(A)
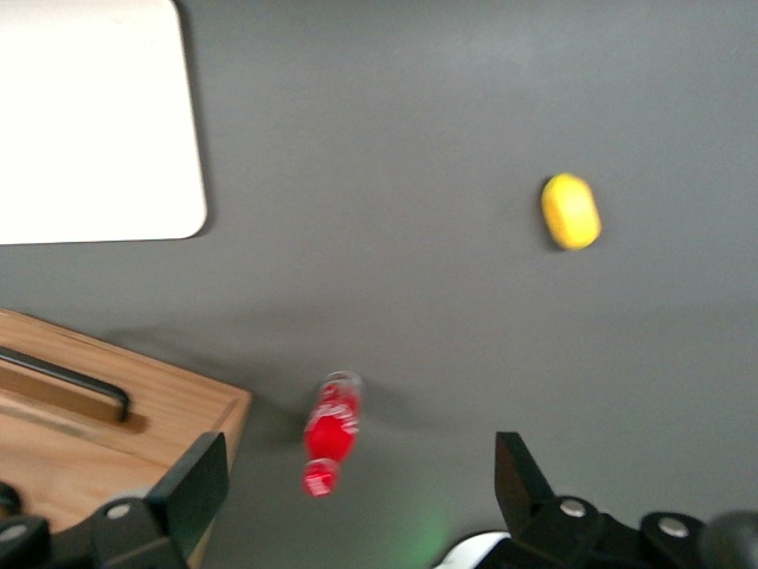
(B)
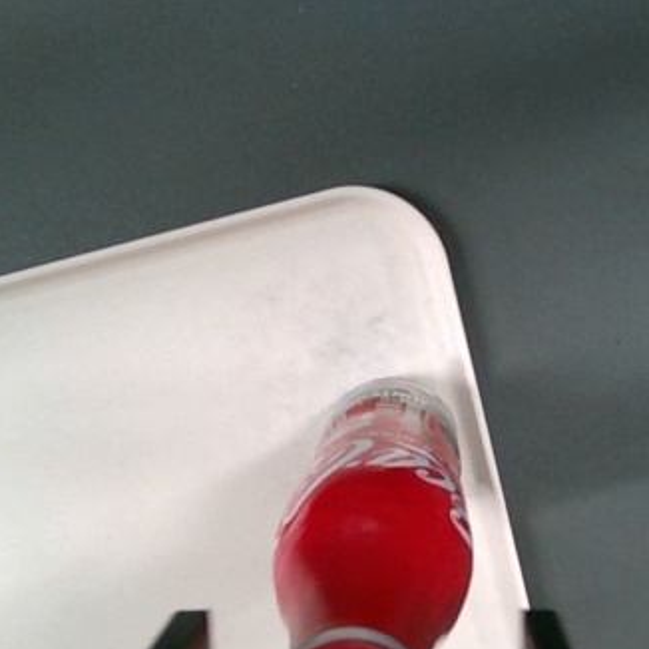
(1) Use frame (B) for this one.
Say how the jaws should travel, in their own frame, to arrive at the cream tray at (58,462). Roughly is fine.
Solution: 126 mm to the left; 2 mm up; 146 mm forward.
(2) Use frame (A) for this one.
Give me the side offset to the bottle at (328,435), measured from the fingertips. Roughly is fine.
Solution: 50 mm to the left.
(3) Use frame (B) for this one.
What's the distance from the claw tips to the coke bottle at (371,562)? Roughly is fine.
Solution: 22 mm.
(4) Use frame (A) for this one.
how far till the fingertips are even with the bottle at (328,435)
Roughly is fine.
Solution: 302 mm.
